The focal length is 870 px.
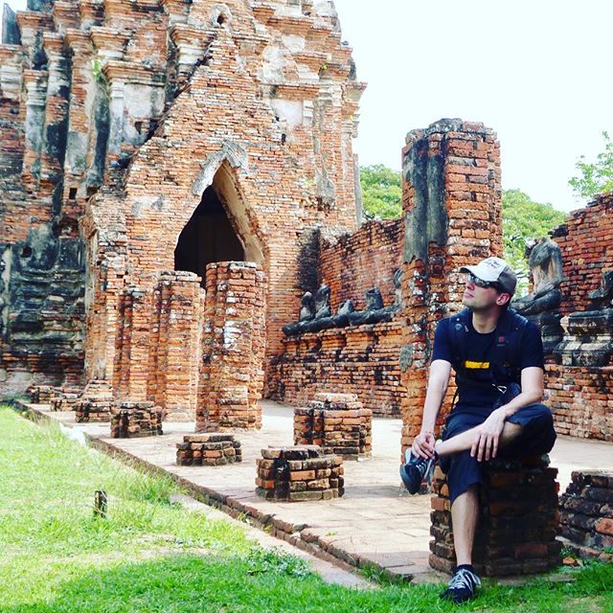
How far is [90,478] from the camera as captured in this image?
6449mm

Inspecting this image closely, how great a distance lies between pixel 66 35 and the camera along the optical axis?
20594 millimetres

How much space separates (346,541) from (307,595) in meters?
0.83

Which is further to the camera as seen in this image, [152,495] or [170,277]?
[170,277]

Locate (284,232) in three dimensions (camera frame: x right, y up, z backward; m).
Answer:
(-0.45, 1.56, -18.23)

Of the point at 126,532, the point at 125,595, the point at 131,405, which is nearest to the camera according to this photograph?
the point at 125,595

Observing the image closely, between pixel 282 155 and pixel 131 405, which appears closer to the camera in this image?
pixel 131 405

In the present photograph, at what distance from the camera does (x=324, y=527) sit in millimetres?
4418

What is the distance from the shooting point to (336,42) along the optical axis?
78.1 ft

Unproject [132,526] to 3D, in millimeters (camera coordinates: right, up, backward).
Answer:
(-911, -1152, -4539)

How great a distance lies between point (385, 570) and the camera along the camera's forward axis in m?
3.56

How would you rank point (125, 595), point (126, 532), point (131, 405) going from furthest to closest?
point (131, 405), point (126, 532), point (125, 595)

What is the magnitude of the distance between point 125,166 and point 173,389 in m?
7.76

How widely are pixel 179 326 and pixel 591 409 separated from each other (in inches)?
236

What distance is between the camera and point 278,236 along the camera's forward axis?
18141mm

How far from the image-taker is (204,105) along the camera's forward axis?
714 inches

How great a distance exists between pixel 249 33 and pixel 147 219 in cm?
517

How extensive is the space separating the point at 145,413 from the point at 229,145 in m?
9.46

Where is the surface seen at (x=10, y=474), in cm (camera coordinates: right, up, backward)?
(-226, -128, -661)

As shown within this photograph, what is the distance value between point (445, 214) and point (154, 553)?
305cm

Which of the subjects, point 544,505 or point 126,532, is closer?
point 544,505

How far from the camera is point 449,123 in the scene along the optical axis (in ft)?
19.6

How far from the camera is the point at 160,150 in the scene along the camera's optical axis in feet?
57.9
